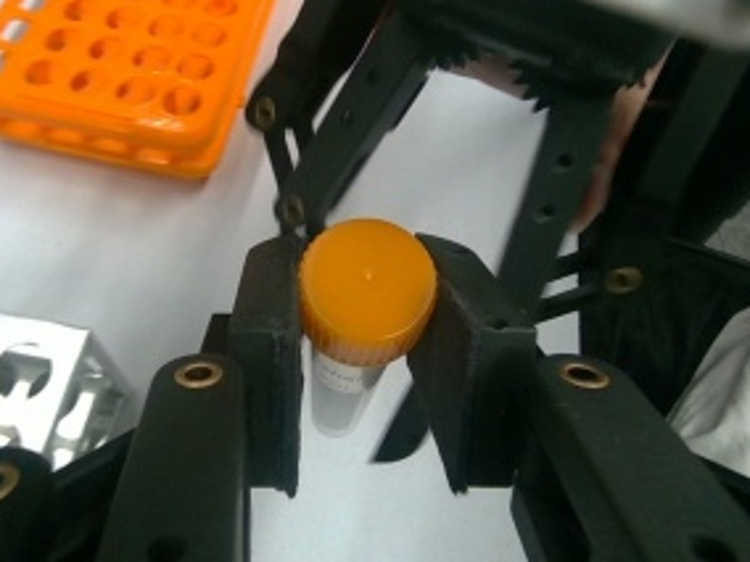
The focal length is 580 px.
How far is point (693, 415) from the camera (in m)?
0.342
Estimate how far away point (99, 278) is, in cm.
27.1
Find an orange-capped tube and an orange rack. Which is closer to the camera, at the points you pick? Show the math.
Orange-capped tube: pixel (368, 270), depth ≈ 9.1 cm
Orange rack: pixel (104, 72), depth ≈ 26.9 cm
Comparison: 9.1 < 26.9
Answer: orange-capped tube
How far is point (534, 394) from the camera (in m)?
0.070
